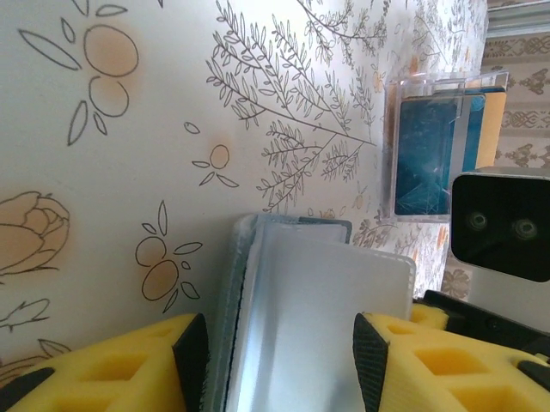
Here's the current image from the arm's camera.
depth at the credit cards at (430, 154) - 23.7 centimetres
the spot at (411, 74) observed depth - 26.8 centimetres
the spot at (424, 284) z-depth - 49.1 centimetres
